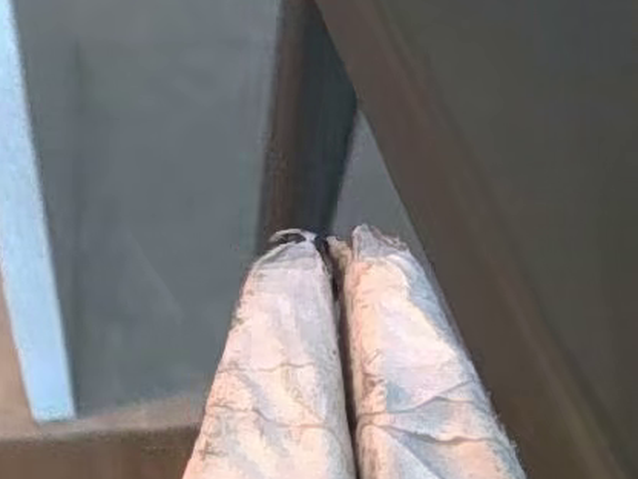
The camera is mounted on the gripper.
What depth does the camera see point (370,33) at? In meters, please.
0.406 meters.
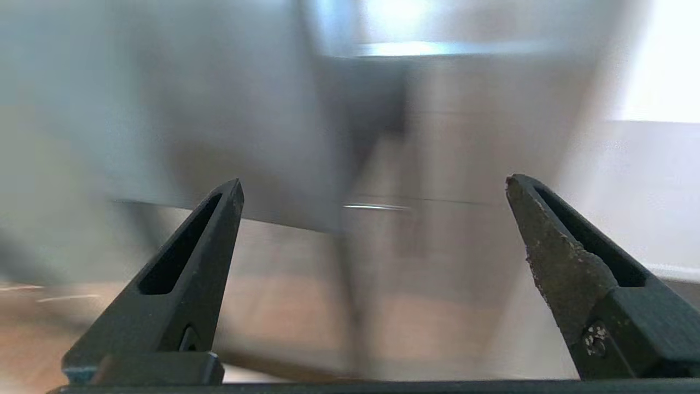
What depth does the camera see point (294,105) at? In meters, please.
0.271 meters.
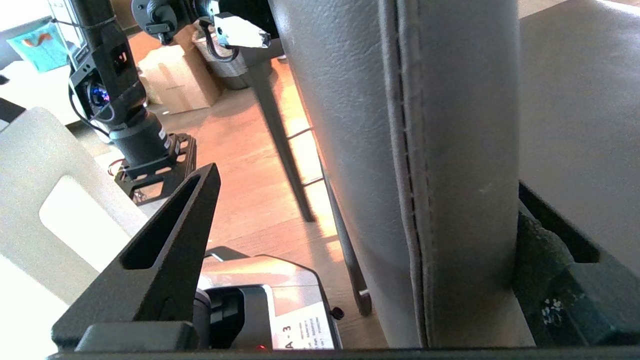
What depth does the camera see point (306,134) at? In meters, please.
1.416 meters.
